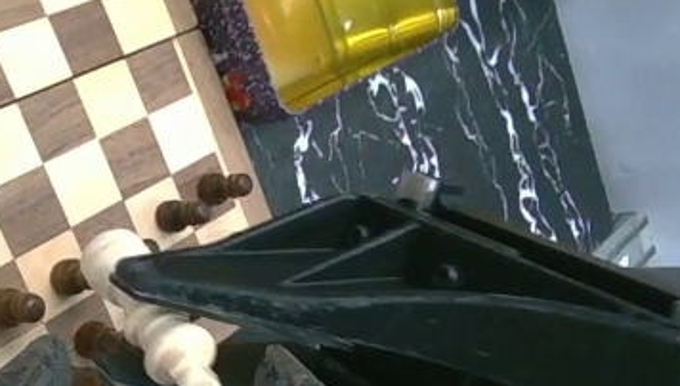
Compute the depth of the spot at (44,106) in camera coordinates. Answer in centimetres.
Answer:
33.9 cm
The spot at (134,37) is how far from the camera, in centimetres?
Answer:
37.9 cm
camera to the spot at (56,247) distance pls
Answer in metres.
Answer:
0.336 m
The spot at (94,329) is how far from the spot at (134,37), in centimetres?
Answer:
13.8 cm
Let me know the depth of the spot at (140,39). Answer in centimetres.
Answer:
38.2 cm
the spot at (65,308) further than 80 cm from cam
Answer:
no
